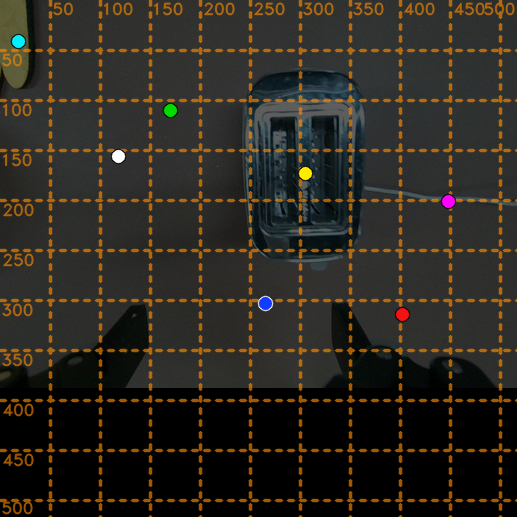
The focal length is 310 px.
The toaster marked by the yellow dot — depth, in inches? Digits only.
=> 16
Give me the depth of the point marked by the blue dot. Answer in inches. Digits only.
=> 25
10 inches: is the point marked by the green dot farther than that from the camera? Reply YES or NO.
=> YES
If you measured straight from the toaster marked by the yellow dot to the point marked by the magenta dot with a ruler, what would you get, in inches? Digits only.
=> 14
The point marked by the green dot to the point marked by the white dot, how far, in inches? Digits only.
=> 5
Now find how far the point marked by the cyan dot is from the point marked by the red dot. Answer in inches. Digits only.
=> 35
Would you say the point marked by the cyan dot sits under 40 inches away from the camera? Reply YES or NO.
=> YES
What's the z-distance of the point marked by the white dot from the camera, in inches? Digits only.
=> 23
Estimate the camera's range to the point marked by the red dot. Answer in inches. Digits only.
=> 25
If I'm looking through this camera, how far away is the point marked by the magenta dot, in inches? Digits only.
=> 23
